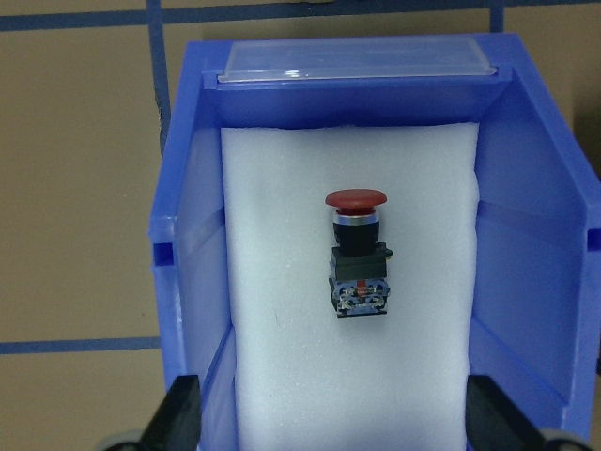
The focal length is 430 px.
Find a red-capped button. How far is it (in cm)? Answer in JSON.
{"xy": [353, 202], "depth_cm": 26.8}
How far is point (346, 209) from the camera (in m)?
0.271
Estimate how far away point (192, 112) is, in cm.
22.4
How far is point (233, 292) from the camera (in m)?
0.294
